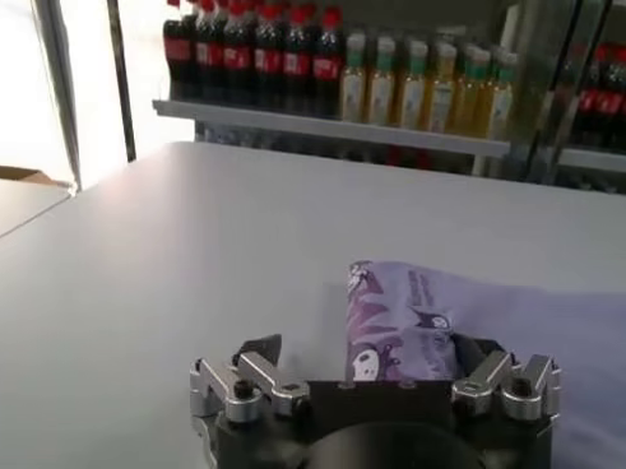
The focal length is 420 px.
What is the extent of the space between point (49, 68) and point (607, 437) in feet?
6.741

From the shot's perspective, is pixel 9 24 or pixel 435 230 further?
pixel 9 24

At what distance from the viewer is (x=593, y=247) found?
384 mm

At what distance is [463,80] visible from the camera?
0.983 meters

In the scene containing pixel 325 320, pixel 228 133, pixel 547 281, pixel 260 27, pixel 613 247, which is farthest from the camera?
pixel 228 133

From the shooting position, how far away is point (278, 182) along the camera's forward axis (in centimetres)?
46.3

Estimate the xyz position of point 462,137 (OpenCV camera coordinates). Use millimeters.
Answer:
(365, -238, 1007)

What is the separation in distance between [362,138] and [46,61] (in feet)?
4.593

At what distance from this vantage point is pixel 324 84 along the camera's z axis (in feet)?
3.333

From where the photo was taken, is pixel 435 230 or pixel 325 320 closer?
pixel 325 320

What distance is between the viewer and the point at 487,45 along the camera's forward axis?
106.4 cm

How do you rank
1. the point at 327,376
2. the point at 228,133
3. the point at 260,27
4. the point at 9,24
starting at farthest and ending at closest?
the point at 9,24
the point at 228,133
the point at 260,27
the point at 327,376

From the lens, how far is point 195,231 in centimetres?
36.1

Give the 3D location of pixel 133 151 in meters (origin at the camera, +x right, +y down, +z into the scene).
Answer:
(-0.431, -0.200, 1.045)

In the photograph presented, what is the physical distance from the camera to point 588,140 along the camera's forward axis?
3.277ft

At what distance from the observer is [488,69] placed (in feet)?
3.217

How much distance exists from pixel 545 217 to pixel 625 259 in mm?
90

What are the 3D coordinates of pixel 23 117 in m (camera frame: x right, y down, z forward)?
(-1.215, -0.490, 1.856)

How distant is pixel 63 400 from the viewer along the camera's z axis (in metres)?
0.210

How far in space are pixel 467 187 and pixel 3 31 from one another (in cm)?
196.0

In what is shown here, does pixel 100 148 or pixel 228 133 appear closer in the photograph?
pixel 228 133

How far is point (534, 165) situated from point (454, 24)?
561mm

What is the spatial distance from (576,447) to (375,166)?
1.285 ft
